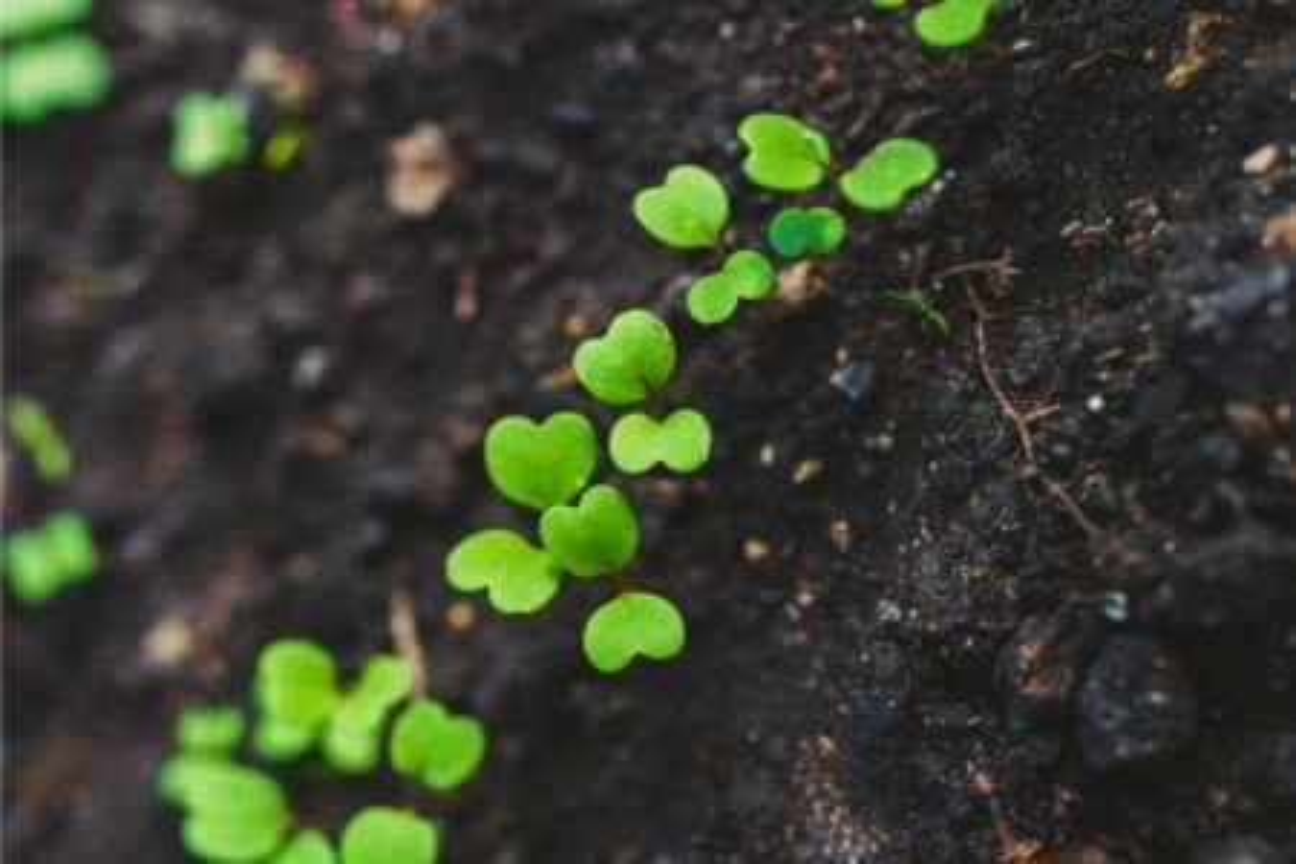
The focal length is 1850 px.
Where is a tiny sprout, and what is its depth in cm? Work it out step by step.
Position in the image: (505, 571)
Opposite edges: (450, 551), (557, 588)
Span in pixels = √((557 - 450)² + (588 - 551)²) = 113 px
Physical span ≈ 1.3 cm
Distance from the camera = focal length × physical span / span in pixels = 1850 × 1.3 / 113 = 21.3 cm
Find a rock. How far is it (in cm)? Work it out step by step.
Position in the image: (1133, 704)
Opposite edges: (1118, 767), (1150, 637)
Span in pixels = √((1150 - 1118)² + (767 - 637)²) = 134 px
Physical span ≈ 1.3 cm
Distance from the camera = focal length × physical span / span in pixels = 1850 × 1.3 / 134 = 17.9 cm
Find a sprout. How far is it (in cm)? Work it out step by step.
Position in the image: (540, 459)
Opposite edges: (488, 468), (594, 450)
Span in pixels = √((594 - 488)² + (468 - 450)²) = 108 px
Physical span ≈ 1.2 cm
Distance from the camera = focal length × physical span / span in pixels = 1850 × 1.2 / 108 = 20.6 cm
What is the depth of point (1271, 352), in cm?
17.8
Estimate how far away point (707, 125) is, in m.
0.24
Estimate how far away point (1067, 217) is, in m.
0.21
